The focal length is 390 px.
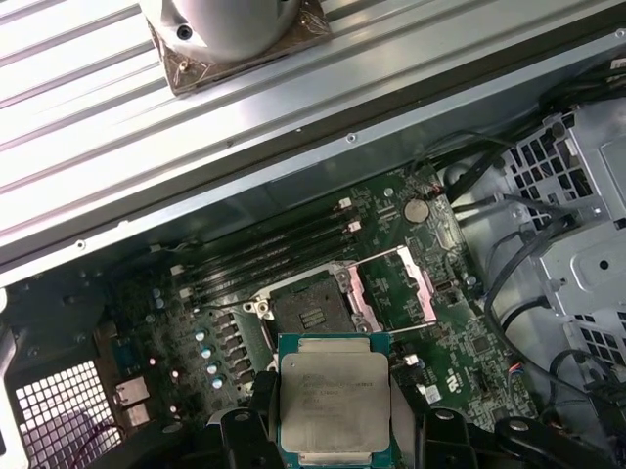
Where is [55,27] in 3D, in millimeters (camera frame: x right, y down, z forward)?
(-248, -205, 372)

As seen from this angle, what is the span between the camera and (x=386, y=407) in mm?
151

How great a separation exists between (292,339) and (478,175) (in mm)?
255

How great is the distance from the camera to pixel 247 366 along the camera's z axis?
0.32 meters

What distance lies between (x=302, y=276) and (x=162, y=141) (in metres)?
0.18

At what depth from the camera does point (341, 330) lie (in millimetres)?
318

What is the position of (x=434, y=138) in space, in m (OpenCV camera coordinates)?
(0.091, -0.074, 0.283)

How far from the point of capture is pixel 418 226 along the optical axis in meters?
0.33

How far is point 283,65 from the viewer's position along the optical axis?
0.36m

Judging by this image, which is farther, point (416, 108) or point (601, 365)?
point (601, 365)

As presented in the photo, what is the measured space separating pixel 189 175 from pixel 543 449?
168 mm

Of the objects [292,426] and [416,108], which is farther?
[416,108]

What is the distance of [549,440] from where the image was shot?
0.326 feet

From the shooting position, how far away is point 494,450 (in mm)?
106

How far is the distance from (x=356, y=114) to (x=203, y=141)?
213 millimetres

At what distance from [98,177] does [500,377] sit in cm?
39.5

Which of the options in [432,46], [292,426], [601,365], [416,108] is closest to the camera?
[292,426]

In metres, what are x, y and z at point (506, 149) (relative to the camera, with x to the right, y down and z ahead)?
(0.167, -0.076, 0.329)

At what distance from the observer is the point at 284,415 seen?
15.1 cm

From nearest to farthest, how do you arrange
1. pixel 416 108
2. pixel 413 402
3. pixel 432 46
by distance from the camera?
1. pixel 413 402
2. pixel 416 108
3. pixel 432 46

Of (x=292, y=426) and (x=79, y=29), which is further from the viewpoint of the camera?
(x=79, y=29)

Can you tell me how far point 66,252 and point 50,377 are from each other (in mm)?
114

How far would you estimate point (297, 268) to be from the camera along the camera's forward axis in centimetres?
32.7
